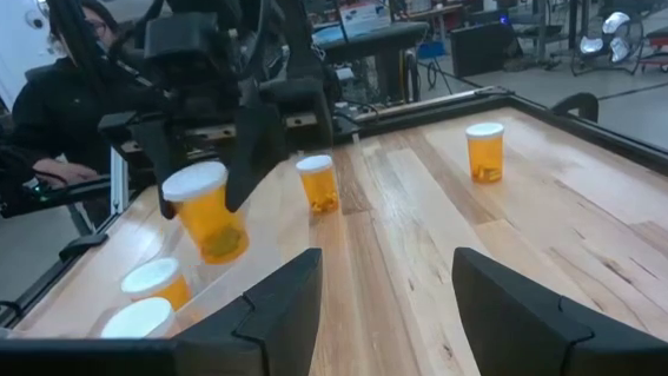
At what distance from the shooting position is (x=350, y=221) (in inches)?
18.42

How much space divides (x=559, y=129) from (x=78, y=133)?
0.942 metres

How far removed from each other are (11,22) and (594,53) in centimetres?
547.8

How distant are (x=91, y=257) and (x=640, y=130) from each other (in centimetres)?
307.6

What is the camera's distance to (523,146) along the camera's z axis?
556 millimetres

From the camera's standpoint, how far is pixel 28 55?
3833 mm

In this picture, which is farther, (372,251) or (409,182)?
(409,182)

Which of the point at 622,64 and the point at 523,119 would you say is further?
the point at 622,64

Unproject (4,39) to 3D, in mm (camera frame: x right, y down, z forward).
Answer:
(-3026, -1363, 3687)

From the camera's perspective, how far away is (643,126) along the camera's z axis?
247.9 cm

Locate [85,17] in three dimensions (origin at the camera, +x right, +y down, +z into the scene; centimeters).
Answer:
(-40.5, -27.9, 64.8)

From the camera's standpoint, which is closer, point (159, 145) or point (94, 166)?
point (159, 145)

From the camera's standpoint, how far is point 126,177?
0.705m

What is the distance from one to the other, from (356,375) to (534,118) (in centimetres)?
56.2

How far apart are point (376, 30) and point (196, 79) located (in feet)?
3.454

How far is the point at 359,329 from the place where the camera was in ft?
1.003

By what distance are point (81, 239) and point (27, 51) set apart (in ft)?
14.314

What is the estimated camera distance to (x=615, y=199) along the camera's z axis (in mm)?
387

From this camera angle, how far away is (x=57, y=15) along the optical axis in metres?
0.632

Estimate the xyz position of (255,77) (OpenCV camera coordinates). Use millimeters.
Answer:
(-64, -90, 318)

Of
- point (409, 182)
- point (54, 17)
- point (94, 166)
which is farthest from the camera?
point (94, 166)

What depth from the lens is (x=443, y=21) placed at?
404.7 cm

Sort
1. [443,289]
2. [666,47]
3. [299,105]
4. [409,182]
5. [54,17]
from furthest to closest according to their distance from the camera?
[666,47], [54,17], [409,182], [443,289], [299,105]
